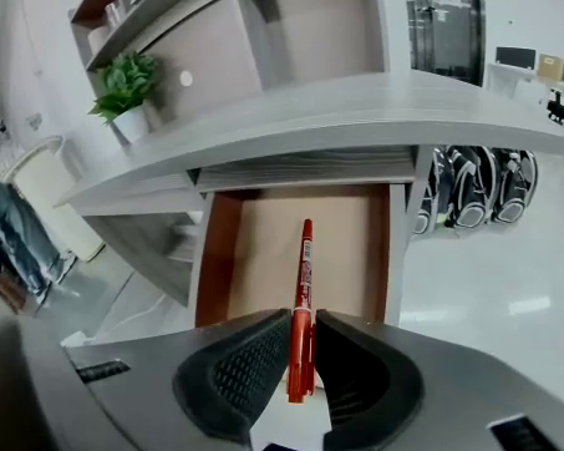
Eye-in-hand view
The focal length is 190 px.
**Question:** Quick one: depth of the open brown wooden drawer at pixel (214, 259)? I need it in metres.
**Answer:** 0.204

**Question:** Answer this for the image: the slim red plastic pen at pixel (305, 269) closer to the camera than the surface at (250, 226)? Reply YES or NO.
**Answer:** YES

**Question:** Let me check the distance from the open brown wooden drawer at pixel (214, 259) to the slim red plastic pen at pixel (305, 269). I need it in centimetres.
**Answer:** 11.9

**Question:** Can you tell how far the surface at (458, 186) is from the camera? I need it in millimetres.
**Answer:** 616

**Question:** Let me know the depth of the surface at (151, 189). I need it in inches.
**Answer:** 8.5

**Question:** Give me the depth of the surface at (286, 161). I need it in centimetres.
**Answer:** 15.4

